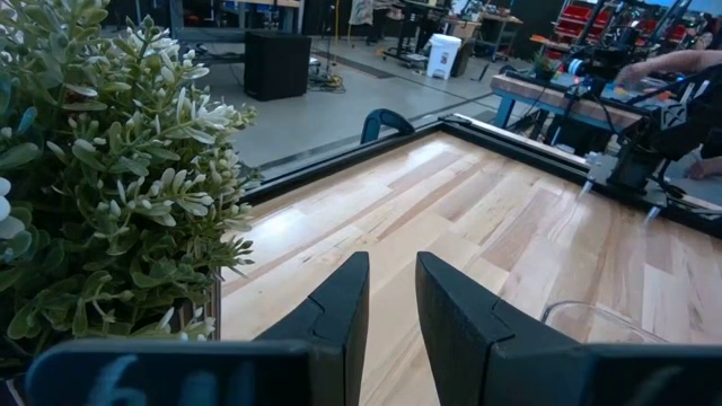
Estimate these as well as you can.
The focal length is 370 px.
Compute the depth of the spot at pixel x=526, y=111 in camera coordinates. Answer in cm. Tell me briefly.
192.0 centimeters, roughly.
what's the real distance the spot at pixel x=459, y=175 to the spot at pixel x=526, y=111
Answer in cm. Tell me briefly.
Around 154.4 centimeters, point to point.
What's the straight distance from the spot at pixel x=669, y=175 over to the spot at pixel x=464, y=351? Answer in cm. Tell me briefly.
About 80.2 centimeters apart.
